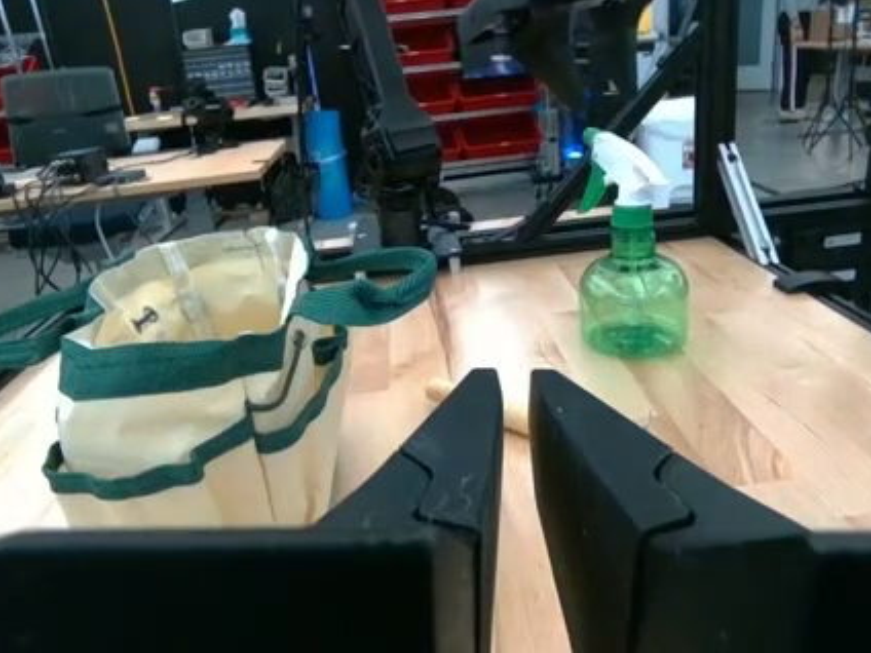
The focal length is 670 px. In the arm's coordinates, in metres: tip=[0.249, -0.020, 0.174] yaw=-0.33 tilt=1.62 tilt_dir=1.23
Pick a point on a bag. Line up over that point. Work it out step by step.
Bag: pixel (202, 354)
Where the gripper would land: below the image
Error right in the image ≈ -0.113 m
Error up in the image ≈ 0.138 m
Image right, in the arm's axes = (cos(yaw), sin(yaw)) = (cos(-0.33), sin(-0.33)) = (0.946, -0.324)
Image up, in the arm's axes = (-sin(yaw), cos(yaw)) = (0.324, 0.946)
Move = error right × image right + error up × image up = -0.113 × (0.946, -0.324) + 0.138 × (0.324, 0.946) = (-0.062, 0.167) m
Target = tip + move = (0.249, -0.020) + (-0.062, 0.167) = (0.187, 0.147) m
Distance to move = √((-0.062)² + 0.167²) = 0.178 m
Lined up already (within 0.02 m)? 0.178 ≥ 0.02, so no
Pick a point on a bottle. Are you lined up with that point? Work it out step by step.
Bottle: pixel (631, 284)
Where the gripper would land: below the image
Error right in the image ≈ 0.112 m
Error up in the image ≈ 0.381 m
Image right, in the arm's axes = (cos(yaw), sin(yaw)) = (cos(-0.33), sin(-0.33)) = (0.946, -0.324)
Image up, in the arm's axes = (-sin(yaw), cos(yaw)) = (0.324, 0.946)
Move = error right × image right + error up × image up = 0.112 × (0.946, -0.324) + 0.381 × (0.324, 0.946) = (0.229, 0.324) m
Target = tip + move = (0.249, -0.020) + (0.229, 0.324) = (0.478, 0.304) m
Distance to move = √(0.229² + 0.324²) = 0.397 m
Lined up (within 0.02 m)? 0.397 ≥ 0.02, so no
